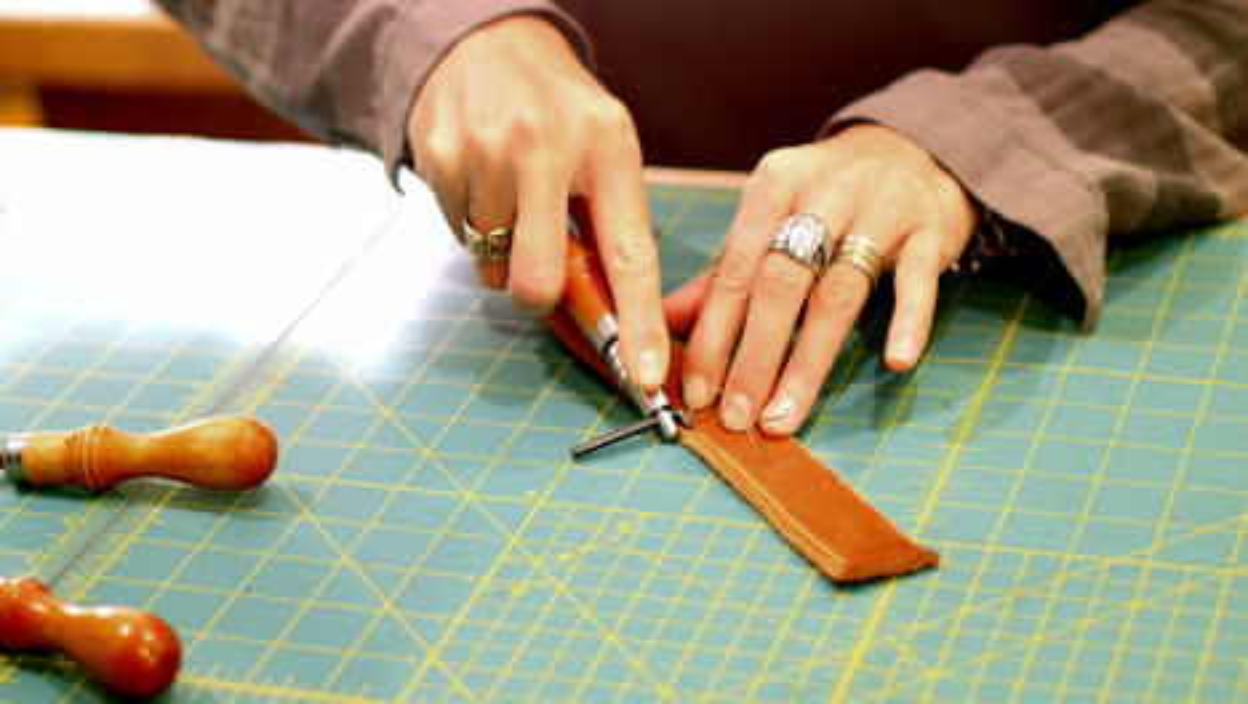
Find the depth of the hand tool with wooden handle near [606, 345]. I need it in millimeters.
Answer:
944 millimeters
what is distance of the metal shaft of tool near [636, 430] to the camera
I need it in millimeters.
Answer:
914 millimeters
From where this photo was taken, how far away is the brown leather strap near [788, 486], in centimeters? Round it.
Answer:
87 centimeters
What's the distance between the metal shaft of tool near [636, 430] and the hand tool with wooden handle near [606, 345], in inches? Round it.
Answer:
2 inches
